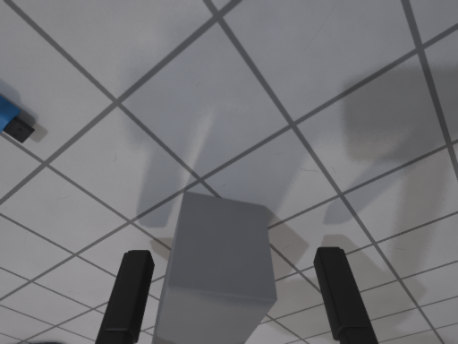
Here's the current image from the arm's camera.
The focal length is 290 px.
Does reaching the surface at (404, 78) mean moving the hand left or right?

Right.

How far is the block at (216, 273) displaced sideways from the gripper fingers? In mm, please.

7 millimeters left.

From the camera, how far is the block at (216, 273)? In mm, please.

Roughly 98 millimeters.

